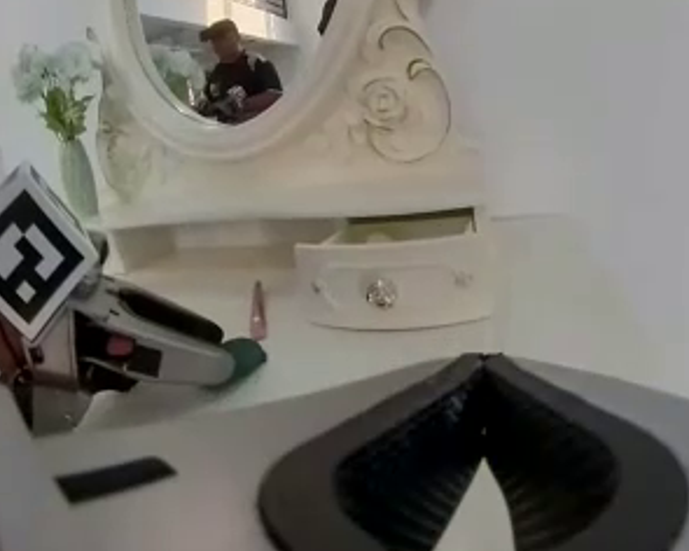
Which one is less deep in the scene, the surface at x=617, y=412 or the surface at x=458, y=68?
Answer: the surface at x=617, y=412
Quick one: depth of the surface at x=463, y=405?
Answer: roughly 95 mm
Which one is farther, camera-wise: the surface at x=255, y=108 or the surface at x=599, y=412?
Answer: the surface at x=255, y=108
